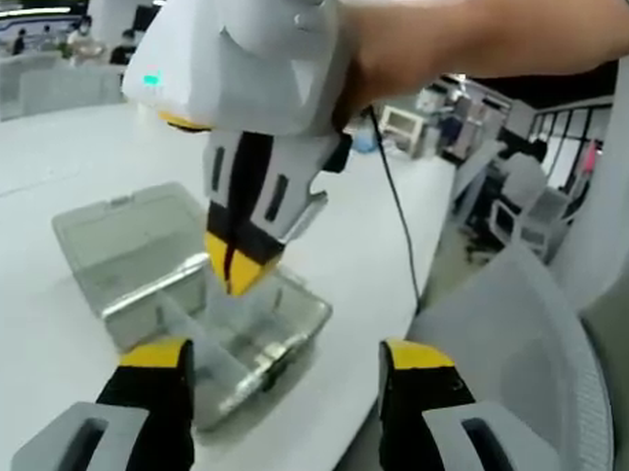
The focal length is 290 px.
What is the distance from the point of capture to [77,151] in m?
0.462

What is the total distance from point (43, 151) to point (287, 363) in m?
0.677

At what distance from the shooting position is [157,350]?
0.270ft

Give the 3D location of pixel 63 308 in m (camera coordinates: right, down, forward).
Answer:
(-0.238, 0.076, 0.198)

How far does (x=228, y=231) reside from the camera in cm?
16.8

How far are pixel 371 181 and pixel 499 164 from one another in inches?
89.55

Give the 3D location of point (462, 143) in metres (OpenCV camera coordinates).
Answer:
(2.633, -1.551, 4.481)

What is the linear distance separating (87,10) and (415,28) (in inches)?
196.16

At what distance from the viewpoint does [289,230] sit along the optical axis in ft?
0.493

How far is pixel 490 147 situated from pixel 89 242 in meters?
1.388

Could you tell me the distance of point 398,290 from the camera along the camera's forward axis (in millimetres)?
399

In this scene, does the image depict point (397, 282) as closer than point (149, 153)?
Yes

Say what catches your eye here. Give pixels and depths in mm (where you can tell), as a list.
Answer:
- box [186, 298]: 249 mm
- black cable [400, 212]

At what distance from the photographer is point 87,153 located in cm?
46.9

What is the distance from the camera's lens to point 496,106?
410.6 cm

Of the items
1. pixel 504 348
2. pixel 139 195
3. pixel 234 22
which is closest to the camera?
pixel 234 22

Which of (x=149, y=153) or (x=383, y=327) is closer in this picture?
(x=383, y=327)

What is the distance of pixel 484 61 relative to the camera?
0.122m
